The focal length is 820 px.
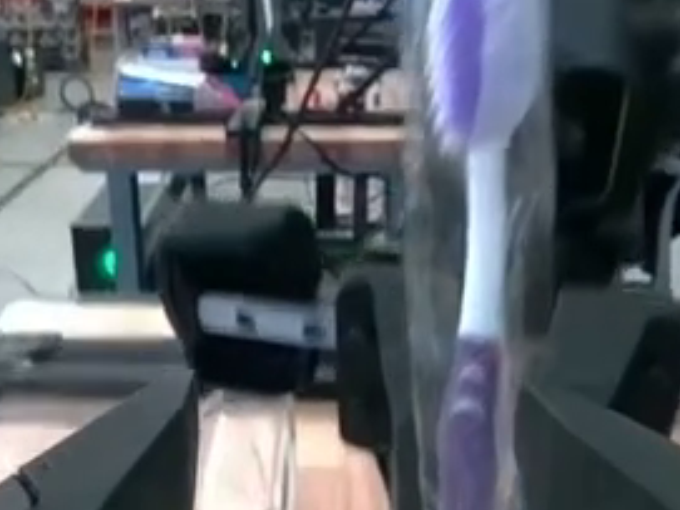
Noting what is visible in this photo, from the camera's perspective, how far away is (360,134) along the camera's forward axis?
169.1 cm

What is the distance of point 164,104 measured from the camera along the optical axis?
1.837m

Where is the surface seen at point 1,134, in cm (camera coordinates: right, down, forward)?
(-237.3, -84.3, 556.7)

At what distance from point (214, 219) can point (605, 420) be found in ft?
0.526

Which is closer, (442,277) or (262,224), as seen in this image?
(442,277)

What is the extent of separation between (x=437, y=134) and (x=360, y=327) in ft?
0.260

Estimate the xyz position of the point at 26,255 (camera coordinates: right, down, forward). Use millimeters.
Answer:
(-1386, 0, 3504)

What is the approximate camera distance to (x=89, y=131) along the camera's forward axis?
1695mm

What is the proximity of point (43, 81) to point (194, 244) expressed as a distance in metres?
6.019

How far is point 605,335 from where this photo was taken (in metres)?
0.185

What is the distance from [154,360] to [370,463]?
8.39 inches

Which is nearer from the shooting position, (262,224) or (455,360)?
(455,360)

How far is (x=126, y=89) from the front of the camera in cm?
184.8

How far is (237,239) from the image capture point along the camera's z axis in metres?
0.225

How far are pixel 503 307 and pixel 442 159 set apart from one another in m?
0.026

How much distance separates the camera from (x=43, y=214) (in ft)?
13.281

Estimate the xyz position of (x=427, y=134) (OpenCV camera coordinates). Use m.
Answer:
(0.014, -0.019, 0.132)

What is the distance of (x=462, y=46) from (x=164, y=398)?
0.226ft

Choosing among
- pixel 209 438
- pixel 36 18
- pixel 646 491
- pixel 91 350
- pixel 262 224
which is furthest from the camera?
pixel 36 18

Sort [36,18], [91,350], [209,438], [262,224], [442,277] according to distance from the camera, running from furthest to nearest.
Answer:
[36,18], [91,350], [209,438], [262,224], [442,277]

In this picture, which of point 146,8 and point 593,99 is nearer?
point 593,99

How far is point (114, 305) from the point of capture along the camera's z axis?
31.06 inches

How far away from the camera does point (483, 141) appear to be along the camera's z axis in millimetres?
130
